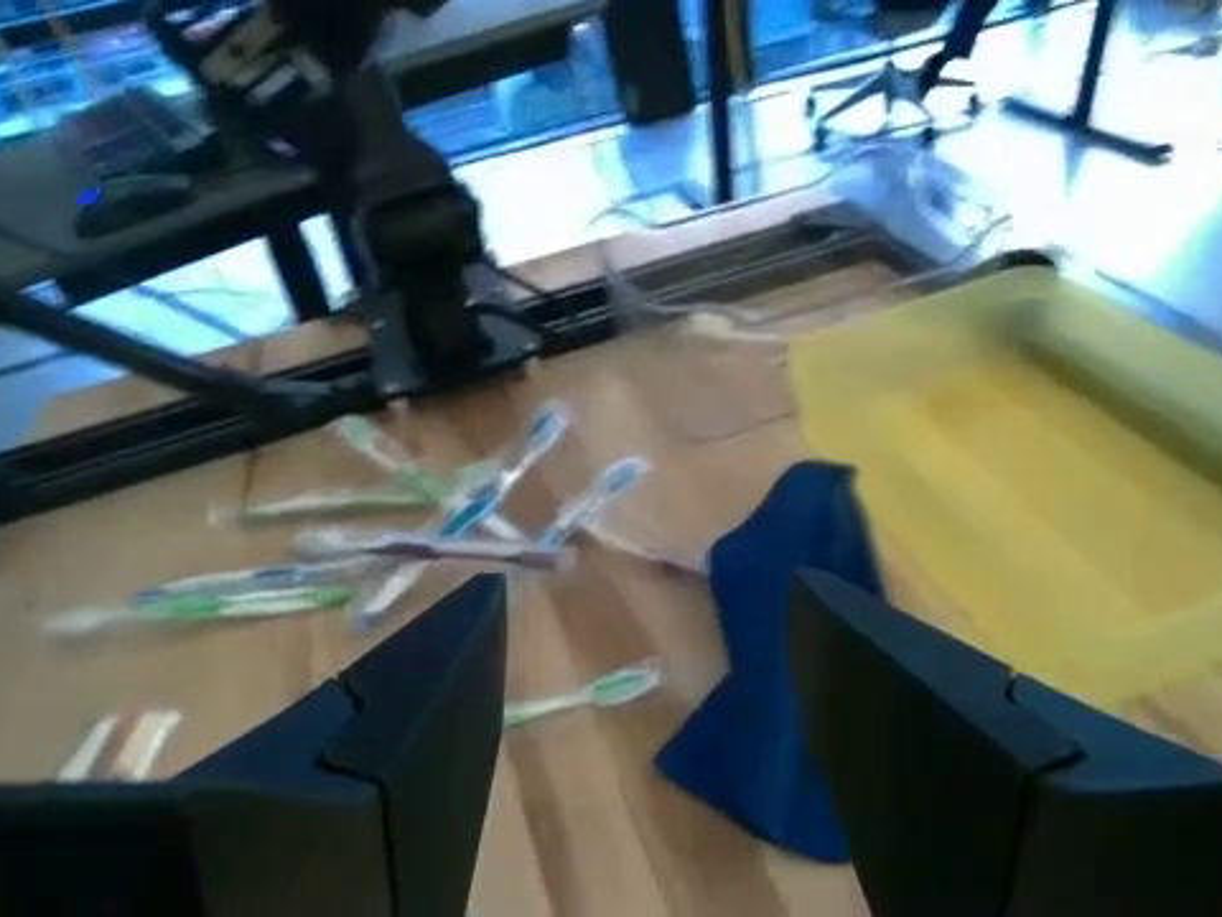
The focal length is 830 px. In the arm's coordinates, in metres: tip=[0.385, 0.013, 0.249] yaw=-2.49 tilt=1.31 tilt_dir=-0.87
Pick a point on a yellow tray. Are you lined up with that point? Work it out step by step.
Yellow tray: at (1075, 485)
Spot straight below the gripper: below the picture
Offset right in the picture ≈ 0.220 m
Offset up in the picture ≈ 0.286 m
Picture right, in the arm's axes = (cos(yaw), sin(yaw)) = (cos(-2.49), sin(-2.49)) = (-0.795, -0.606)
Picture up, in the arm's axes = (-sin(yaw), cos(yaw)) = (0.606, -0.795)
Move = offset right · picture right + offset up · picture up = 0.220 · (-0.795, -0.606) + 0.286 · (0.606, -0.795) = (-0.002, -0.361) m
Target = tip + move = (0.385, 0.013) + (-0.002, -0.361) = (0.383, -0.348) m
Distance to move = √((-0.002)² + (-0.361)²) = 0.361 m
Lined up (within 0.02 m)? 0.361 ≥ 0.02, so no
